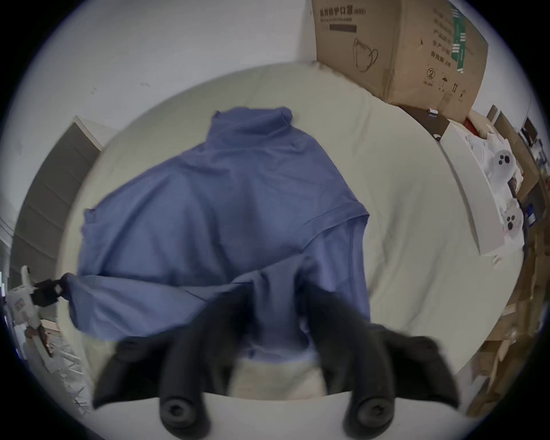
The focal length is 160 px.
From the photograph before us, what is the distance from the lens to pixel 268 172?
23.8 cm

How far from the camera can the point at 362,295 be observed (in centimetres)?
13.6

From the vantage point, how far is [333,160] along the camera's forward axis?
207mm

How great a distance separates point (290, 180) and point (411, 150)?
0.239 meters

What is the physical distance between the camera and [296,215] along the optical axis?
206 mm

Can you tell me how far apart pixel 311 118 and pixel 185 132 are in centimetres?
25.9

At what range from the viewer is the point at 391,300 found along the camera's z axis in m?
0.130

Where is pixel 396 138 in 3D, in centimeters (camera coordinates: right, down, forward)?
(22.8, -15.4, 22.4)

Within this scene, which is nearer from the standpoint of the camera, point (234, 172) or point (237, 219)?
point (237, 219)

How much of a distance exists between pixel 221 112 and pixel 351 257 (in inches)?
13.89

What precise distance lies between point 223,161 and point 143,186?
0.584 feet

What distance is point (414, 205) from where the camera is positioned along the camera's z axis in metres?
0.170

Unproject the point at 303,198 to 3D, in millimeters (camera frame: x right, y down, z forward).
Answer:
(38, -29, 214)

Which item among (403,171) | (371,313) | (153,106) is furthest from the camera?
(153,106)

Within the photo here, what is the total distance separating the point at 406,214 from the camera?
0.544 ft

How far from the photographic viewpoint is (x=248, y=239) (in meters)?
0.199

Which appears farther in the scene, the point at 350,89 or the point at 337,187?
the point at 350,89

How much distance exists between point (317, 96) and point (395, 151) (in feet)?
0.701

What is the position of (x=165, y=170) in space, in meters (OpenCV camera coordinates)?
(-0.215, -0.098, 0.263)

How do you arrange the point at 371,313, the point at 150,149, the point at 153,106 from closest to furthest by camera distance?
the point at 371,313, the point at 150,149, the point at 153,106

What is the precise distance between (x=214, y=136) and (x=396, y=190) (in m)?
0.297

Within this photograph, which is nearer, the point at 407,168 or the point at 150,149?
the point at 407,168

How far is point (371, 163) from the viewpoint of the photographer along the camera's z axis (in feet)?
0.659
